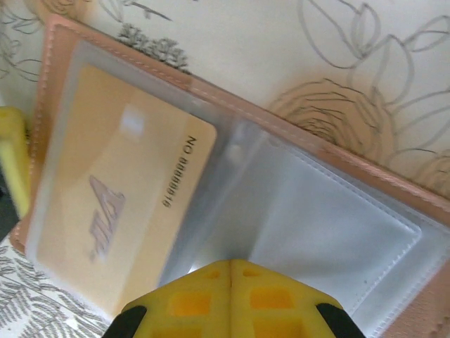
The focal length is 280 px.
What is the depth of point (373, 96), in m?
0.077
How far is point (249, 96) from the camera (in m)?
0.087
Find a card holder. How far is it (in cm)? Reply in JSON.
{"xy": [282, 200], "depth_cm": 8.8}
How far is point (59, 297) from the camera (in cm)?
13.1
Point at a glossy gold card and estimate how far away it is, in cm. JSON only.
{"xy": [129, 154], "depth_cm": 10.0}
